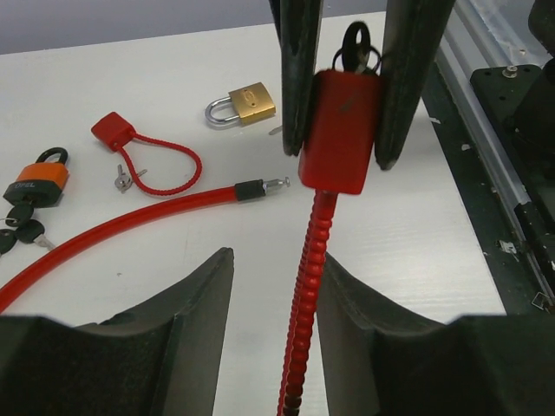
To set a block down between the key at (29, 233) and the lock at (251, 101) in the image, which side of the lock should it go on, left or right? left
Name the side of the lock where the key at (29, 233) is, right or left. left
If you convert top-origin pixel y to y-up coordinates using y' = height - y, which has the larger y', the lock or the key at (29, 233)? the lock
